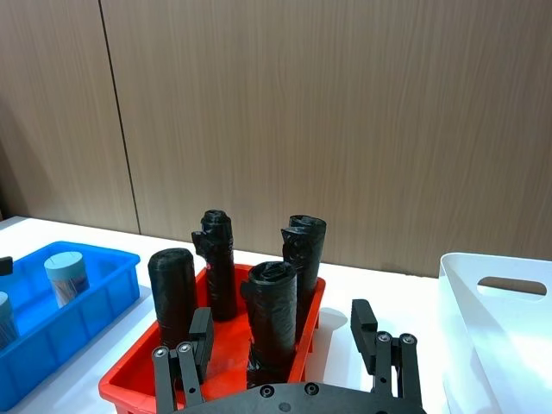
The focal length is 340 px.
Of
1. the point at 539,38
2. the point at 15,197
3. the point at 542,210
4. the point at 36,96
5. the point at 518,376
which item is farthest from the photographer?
the point at 15,197

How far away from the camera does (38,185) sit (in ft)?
2.647

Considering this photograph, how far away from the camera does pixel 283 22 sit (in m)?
0.523

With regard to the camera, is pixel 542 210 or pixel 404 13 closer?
pixel 404 13

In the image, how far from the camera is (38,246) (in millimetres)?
719

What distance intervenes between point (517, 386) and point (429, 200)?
271mm

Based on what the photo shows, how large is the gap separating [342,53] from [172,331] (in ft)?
1.468

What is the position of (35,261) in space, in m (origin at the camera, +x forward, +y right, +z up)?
(0.540, -0.383, -0.087)

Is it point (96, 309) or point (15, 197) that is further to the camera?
point (15, 197)

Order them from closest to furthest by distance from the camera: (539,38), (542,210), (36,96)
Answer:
(539,38), (542,210), (36,96)

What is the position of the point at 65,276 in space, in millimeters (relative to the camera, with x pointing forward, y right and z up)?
(482, -298, -99)

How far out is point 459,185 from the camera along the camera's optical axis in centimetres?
52.2

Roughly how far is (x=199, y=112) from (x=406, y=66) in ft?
1.160

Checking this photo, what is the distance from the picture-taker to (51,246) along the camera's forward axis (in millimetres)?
564

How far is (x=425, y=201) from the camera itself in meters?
0.547

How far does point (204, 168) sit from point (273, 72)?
8.77 inches

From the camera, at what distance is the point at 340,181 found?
58.1 centimetres

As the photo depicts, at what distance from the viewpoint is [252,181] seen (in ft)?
2.079

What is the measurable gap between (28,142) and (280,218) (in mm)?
611

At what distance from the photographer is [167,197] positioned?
2.312 feet

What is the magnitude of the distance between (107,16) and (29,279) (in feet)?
1.550

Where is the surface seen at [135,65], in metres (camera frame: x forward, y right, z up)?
(0.624, -0.256, 0.263)
